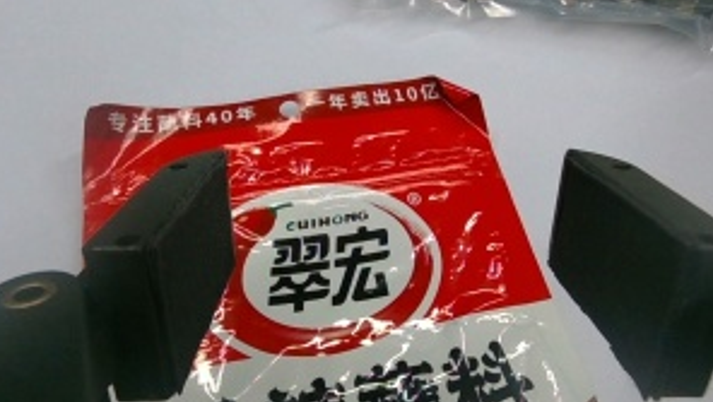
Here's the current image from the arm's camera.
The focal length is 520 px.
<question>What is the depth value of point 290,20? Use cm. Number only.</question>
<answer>26</answer>
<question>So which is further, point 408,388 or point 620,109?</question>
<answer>point 620,109</answer>
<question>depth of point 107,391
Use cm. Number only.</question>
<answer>6</answer>
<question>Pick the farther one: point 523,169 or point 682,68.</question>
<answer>point 682,68</answer>
